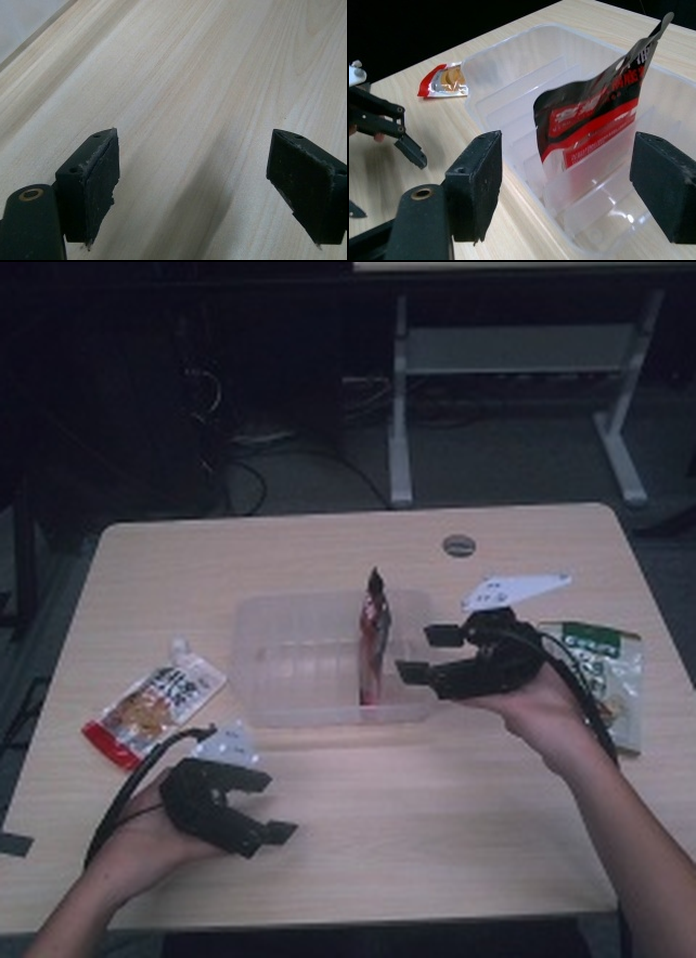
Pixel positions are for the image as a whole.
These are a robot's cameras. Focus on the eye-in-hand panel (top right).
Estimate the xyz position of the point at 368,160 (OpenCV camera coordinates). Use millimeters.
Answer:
(-201, 39, 325)

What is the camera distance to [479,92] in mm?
283

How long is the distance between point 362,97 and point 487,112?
4.74 inches

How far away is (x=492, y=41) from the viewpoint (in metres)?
0.48

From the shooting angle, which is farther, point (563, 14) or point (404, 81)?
point (563, 14)

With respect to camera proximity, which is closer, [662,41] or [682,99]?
[682,99]

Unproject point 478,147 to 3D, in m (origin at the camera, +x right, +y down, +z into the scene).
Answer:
(-0.015, 0.006, 0.083)

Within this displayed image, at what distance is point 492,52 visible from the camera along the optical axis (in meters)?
0.27

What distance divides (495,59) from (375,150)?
0.21m

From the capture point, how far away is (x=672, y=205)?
2.70 inches

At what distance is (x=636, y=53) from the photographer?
145 mm

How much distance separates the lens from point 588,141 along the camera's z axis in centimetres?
17.2

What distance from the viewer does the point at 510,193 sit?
24.6 cm

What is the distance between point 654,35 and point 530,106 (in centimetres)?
13.9

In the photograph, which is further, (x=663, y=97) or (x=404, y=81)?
(x=404, y=81)

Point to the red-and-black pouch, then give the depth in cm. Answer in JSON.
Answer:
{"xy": [595, 116], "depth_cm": 16.8}

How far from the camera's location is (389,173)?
30.1 cm

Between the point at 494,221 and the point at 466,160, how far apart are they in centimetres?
17.4

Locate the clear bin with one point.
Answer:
(693, 108)
